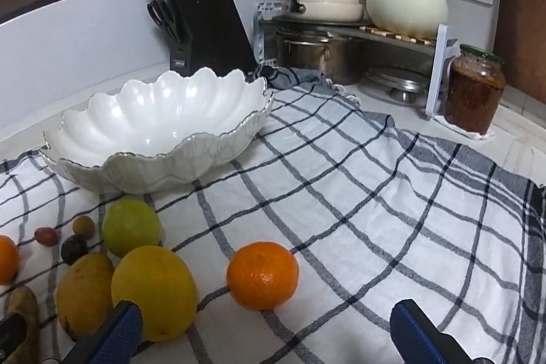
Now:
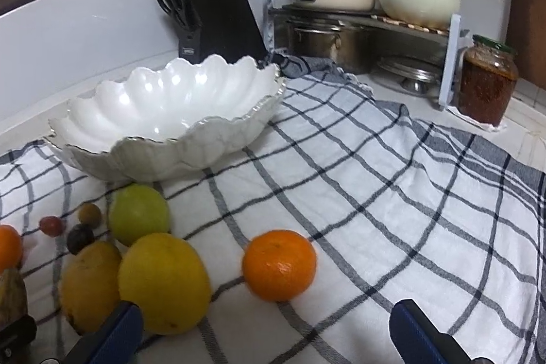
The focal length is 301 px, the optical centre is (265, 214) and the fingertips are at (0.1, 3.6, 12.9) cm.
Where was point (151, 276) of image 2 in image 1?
[142, 286]
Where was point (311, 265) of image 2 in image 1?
[293, 275]
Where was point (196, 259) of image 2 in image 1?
[184, 269]
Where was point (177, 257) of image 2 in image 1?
[166, 268]
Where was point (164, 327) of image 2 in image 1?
[154, 334]
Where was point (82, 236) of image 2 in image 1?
[76, 247]
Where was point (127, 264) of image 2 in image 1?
[119, 274]
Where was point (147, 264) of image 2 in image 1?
[139, 274]
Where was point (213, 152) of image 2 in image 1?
[202, 165]
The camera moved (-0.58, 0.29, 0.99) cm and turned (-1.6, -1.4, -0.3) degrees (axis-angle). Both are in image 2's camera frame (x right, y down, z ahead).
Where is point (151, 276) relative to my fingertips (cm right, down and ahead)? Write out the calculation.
Match in image 1: (142, 286)
Lens distortion: too large to triangulate
Estimated depth: about 14.5 cm
Right of the camera: about -5.9 cm
Down from the camera: about 3.2 cm
Offset = (right, down, depth) - fingertips = (-5.9, 3.2, 14.5) - (0.1, 3.6, 12.9) = (-6.0, -0.4, 1.6) cm
Would closing now pinch that exact spot? no
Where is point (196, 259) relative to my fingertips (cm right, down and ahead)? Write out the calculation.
Match in image 1: (184, 269)
Lens distortion: small
Without the rotation = (184, 269) rotated by (1.6, 1.4, 0.3) degrees = (192, 260)
Parallax in x = 192 - 196 = -4 px, too small to triangulate
Estimated depth: about 16.3 cm
Right of the camera: about -3.9 cm
Down from the camera: about 2.5 cm
Offset = (right, down, depth) - fingertips = (-3.9, 2.5, 16.3) - (0.1, 3.6, 12.9) = (-4.0, -1.1, 3.4) cm
Would closing now pinch that exact spot? no
